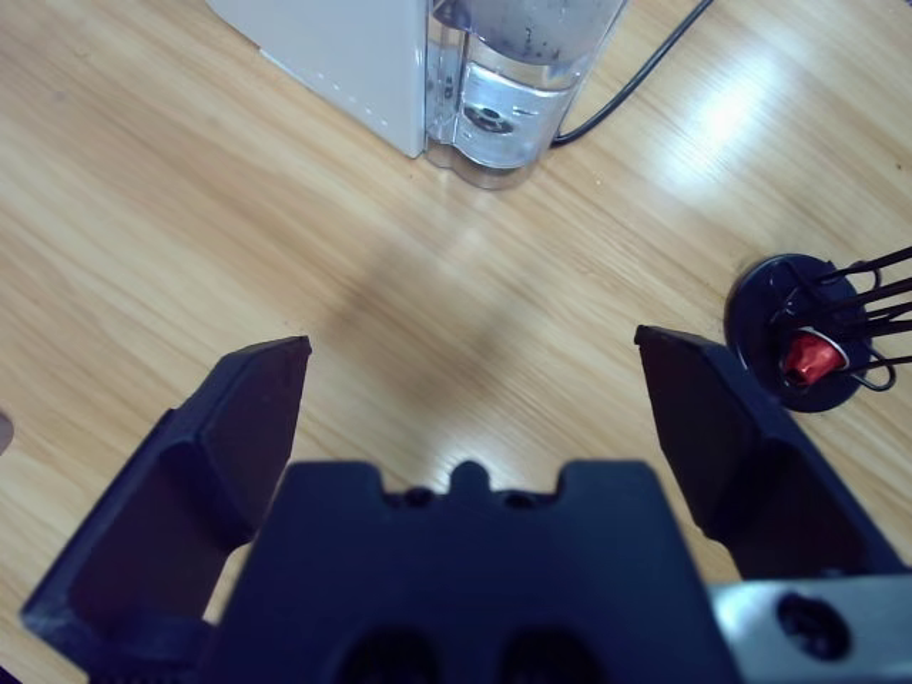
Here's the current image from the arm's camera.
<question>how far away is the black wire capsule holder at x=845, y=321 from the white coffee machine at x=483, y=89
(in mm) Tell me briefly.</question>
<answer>~268 millimetres</answer>
